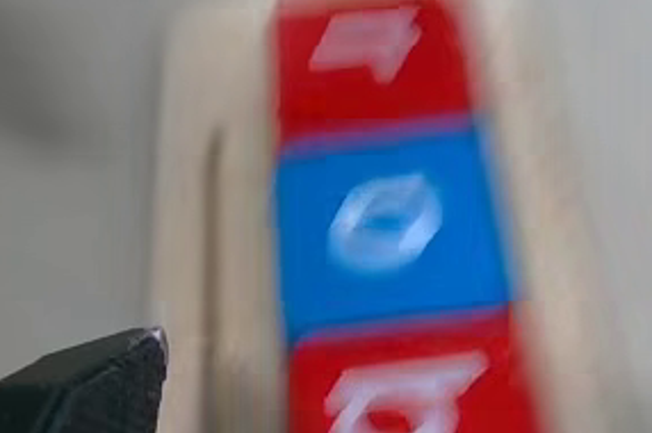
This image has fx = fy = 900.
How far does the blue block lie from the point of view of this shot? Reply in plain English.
5 inches, roughly.
